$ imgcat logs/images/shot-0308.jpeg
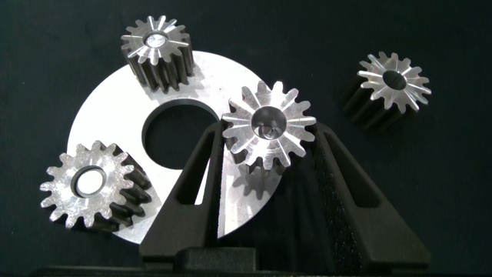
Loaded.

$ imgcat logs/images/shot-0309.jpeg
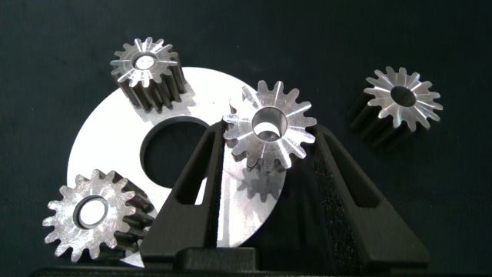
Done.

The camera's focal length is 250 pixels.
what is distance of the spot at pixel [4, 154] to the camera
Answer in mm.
155 mm

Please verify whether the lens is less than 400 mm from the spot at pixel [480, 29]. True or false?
True

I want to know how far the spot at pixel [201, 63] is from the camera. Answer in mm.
195 mm

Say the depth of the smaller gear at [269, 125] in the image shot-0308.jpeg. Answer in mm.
118 mm

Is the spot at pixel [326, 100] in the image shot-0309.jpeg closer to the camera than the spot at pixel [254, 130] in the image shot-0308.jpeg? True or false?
False

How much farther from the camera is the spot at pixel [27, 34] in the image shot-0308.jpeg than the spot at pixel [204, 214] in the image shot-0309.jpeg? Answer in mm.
116 mm

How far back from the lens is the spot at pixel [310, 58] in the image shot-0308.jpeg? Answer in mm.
204 mm

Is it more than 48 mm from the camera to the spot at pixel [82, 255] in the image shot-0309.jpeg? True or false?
True

